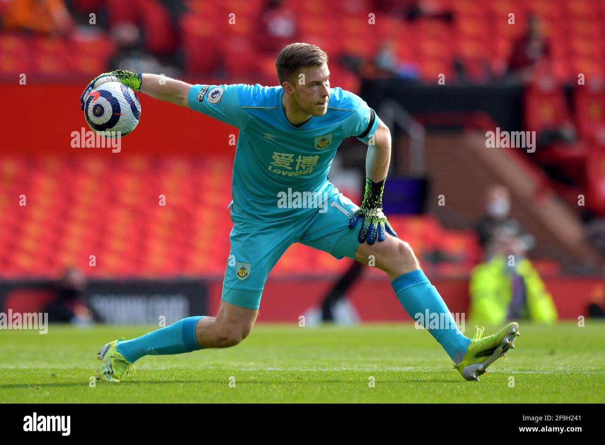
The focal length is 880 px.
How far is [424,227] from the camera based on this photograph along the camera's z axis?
51.7ft

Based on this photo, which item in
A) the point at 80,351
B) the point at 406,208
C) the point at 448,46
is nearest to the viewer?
the point at 80,351

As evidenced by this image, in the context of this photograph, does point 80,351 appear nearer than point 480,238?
Yes

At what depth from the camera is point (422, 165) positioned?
1619 centimetres

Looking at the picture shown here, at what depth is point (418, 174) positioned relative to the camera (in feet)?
48.1

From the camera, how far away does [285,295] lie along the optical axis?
545 inches

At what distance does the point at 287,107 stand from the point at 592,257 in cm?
1202

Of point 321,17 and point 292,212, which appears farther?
point 321,17

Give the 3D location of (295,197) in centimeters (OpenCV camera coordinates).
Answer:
(-5, -17, 584)

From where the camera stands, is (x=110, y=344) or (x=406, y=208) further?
(x=406, y=208)

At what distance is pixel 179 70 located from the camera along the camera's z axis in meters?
17.8

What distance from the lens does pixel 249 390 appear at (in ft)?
16.9

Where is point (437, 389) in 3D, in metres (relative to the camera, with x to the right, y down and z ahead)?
(0.79, 0.98, 5.15)

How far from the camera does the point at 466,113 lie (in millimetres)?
15930

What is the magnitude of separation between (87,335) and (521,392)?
6.84 metres

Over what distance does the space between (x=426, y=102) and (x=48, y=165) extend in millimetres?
6984

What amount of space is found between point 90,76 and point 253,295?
36.5 ft

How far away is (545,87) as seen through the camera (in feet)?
53.0

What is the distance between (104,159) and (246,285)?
37.7ft

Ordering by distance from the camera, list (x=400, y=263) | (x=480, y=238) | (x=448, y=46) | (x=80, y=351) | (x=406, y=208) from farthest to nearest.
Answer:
(x=448, y=46)
(x=480, y=238)
(x=406, y=208)
(x=80, y=351)
(x=400, y=263)

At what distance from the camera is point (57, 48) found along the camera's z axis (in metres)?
17.3

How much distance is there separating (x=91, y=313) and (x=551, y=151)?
8931 mm

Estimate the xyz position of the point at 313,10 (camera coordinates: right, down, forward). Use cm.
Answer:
(25, -467, 1941)
